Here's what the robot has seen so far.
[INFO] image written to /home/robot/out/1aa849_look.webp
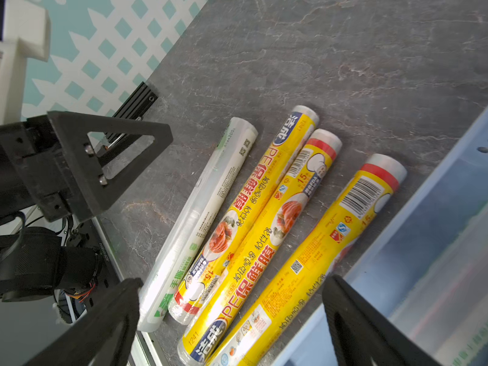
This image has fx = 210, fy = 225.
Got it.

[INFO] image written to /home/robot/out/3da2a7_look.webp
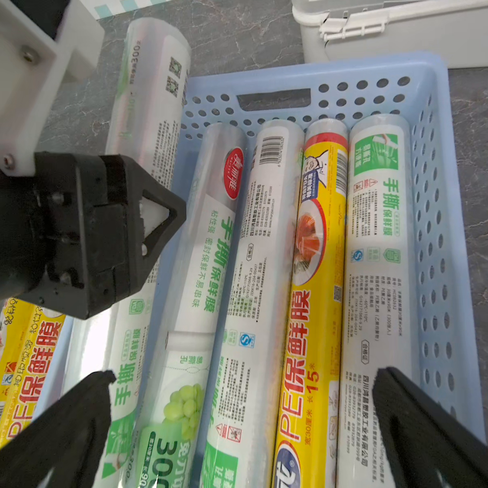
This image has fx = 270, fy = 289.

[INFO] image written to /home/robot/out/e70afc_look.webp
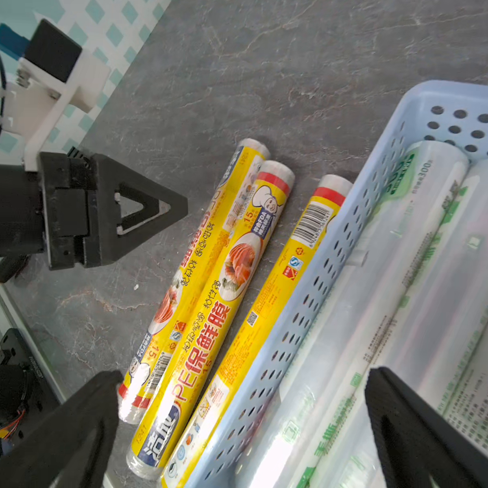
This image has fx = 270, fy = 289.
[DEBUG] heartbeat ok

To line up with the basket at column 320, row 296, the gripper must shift right.
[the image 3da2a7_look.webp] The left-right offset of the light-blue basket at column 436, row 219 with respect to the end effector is 12 centimeters to the right.
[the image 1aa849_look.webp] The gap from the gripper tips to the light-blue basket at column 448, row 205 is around 26 centimeters.
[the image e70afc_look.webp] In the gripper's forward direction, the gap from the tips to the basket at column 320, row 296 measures 12 centimeters.
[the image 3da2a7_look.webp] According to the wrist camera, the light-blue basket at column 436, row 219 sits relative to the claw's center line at 2 centimeters up.
